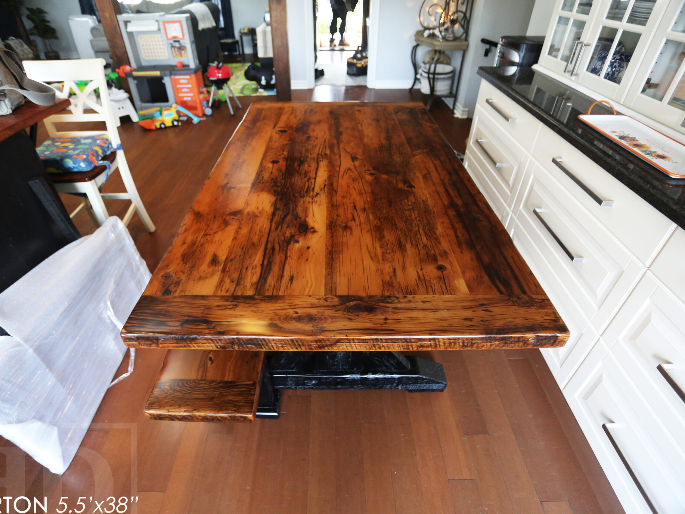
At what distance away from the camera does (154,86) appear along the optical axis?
4073 millimetres

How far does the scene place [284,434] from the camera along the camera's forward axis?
53.1 inches

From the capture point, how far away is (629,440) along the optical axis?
1.13 m

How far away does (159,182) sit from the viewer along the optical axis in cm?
286

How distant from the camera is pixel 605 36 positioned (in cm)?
167

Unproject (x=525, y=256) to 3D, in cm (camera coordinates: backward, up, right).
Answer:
(-182, 0, 86)

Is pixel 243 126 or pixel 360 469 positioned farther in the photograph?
pixel 243 126

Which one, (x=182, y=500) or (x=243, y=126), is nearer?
(x=182, y=500)

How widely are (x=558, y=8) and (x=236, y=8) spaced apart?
20.2 ft

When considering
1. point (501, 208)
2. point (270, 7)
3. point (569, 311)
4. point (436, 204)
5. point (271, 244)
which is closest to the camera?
point (271, 244)

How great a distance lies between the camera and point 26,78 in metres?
1.36

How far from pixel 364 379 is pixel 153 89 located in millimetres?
4148

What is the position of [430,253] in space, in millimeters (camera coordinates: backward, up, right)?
(-1000, 9, 230)

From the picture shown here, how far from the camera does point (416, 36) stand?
13.7ft

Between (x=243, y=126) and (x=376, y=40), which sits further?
(x=376, y=40)

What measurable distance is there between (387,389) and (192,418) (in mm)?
736

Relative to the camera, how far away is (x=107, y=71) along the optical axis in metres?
4.82

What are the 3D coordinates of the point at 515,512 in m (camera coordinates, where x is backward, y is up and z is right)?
(-1.18, -0.78, 0.53)

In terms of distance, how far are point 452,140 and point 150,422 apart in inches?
131

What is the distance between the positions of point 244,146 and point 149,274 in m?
0.80

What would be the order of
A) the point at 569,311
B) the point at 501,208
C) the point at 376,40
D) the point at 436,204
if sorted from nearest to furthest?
the point at 436,204 < the point at 569,311 < the point at 501,208 < the point at 376,40

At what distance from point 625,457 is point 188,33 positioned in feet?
14.9

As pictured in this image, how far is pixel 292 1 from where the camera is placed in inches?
175
